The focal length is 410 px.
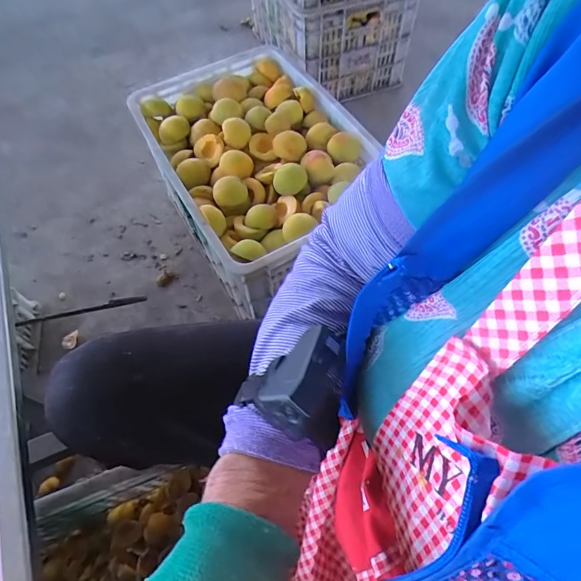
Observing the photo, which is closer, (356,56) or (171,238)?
(171,238)

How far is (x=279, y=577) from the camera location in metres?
0.203

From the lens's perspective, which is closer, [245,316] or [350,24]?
[245,316]

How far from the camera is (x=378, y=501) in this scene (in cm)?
30.4

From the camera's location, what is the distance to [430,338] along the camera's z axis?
9.21 inches

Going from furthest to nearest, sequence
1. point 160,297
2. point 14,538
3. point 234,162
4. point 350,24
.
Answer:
point 350,24 → point 160,297 → point 234,162 → point 14,538

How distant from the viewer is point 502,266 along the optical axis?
190 millimetres

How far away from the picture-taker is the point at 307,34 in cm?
108.3

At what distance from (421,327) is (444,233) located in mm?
70

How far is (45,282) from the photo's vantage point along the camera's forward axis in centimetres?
99.5

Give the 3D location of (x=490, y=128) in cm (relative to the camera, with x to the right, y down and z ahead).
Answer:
(10.2, -8.2, 20.6)

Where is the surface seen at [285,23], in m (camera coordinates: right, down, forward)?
(-0.015, -0.773, 1.176)

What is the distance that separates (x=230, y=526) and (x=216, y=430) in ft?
0.495

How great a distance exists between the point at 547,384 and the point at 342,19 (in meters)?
1.184

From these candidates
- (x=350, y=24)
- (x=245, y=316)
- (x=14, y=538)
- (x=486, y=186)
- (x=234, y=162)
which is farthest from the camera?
(x=350, y=24)

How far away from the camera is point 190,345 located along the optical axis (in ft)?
1.215

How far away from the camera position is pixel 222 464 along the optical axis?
23.1cm

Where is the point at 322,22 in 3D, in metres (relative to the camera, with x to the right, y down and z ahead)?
(0.083, -0.700, 1.062)

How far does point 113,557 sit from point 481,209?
0.623 metres

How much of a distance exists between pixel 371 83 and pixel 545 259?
4.205 feet

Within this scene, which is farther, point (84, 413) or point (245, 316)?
point (245, 316)

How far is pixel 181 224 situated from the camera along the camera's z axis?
102.1 centimetres

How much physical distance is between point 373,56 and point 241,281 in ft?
3.061
